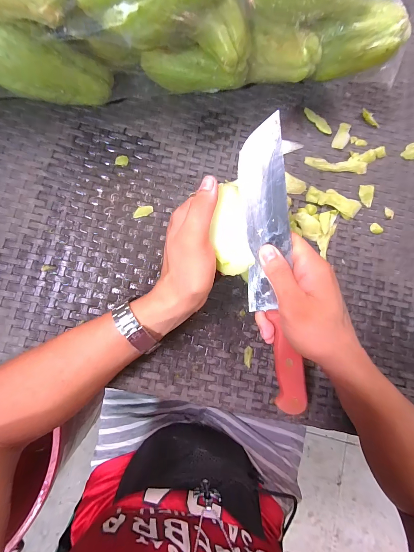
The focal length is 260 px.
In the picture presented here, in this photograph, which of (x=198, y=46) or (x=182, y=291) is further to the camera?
(x=198, y=46)

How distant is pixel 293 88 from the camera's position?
379mm

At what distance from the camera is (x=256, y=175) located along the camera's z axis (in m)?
0.247

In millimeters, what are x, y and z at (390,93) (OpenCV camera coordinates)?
(279, -278, 389)

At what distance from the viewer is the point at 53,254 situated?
0.317m

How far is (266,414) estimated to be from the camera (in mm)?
311

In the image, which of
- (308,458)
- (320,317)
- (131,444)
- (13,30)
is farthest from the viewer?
(308,458)

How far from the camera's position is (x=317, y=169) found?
14.40 inches

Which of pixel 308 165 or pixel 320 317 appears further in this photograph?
pixel 308 165

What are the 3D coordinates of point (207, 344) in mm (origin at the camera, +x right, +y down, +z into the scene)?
(1, 85, 317)

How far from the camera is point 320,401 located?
315mm

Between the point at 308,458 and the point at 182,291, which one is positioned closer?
the point at 182,291

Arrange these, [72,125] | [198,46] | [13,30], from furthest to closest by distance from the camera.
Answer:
[72,125] → [198,46] → [13,30]

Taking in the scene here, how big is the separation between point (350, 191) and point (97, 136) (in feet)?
1.182

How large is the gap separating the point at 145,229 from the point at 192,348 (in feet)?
0.540

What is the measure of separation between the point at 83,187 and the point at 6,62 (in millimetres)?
132

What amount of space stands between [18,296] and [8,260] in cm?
4.6

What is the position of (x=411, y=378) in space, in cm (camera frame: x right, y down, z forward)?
(26.0, 13.1, 32.5)

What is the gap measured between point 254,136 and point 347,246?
20.3 centimetres

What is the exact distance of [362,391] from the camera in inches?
8.84

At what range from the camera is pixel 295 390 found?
264 millimetres

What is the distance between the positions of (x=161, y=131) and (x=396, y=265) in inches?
14.63

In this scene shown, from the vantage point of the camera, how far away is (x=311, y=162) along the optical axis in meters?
0.366
